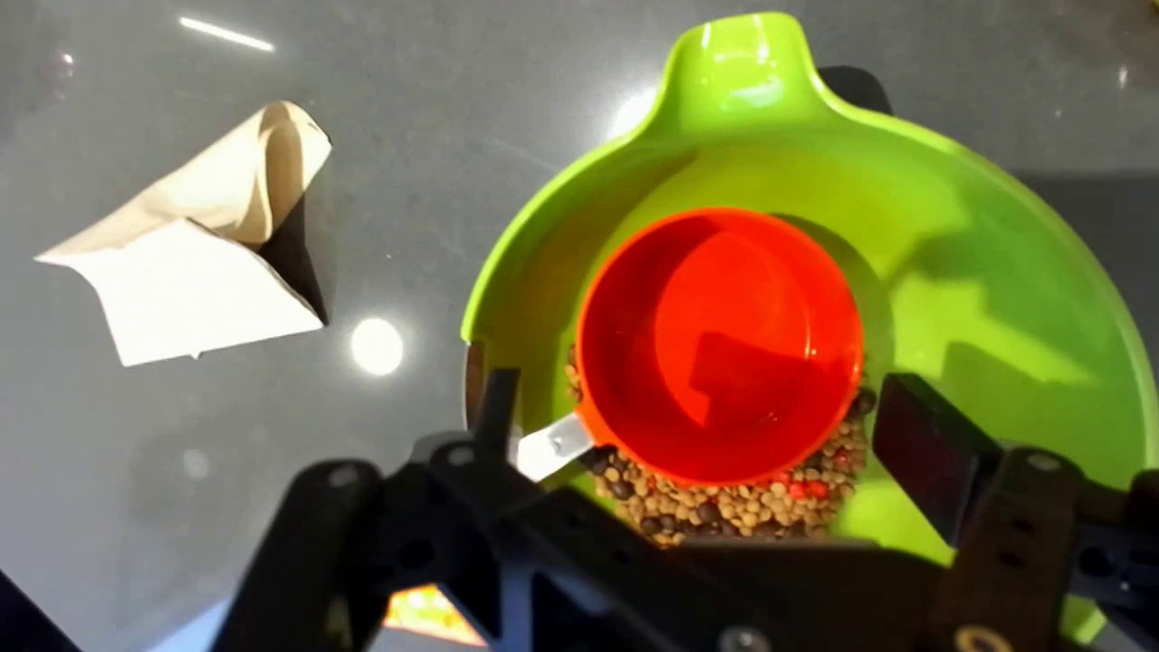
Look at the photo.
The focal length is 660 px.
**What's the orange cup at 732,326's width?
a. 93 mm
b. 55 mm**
a

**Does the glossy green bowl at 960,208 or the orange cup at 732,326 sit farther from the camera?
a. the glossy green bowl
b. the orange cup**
b

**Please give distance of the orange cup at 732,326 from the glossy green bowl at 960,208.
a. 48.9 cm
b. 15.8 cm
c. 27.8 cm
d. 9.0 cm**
d

